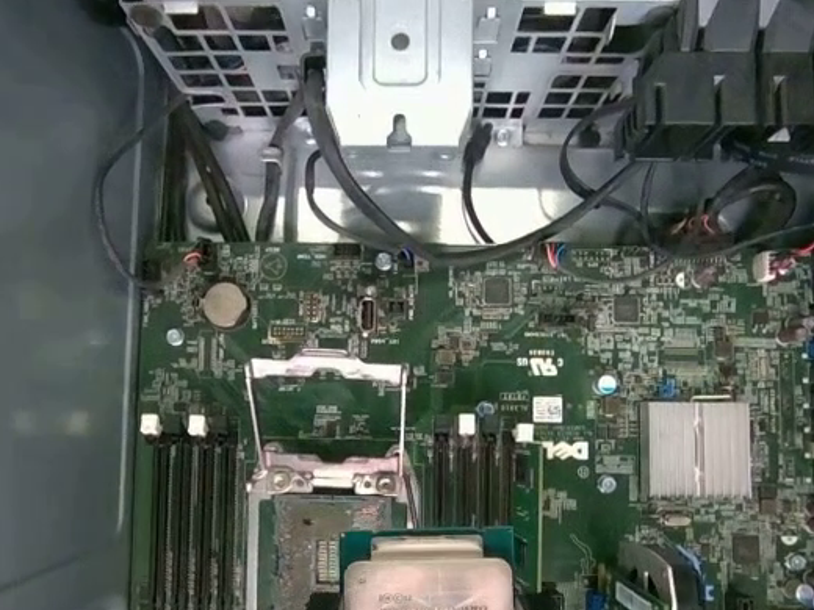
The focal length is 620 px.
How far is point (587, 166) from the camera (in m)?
0.298
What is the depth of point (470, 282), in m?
0.282
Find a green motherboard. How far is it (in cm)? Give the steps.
Position in the image: (539, 376)
Endpoints: (136, 460), (810, 460)
Size in pixels = 810 - 136 = 674 px
Physical size ≈ 29.9 cm
Depth = focal length * physical size / size in pixels = 620 * 29.9 / 674 = 27.5 cm
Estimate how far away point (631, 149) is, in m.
0.231
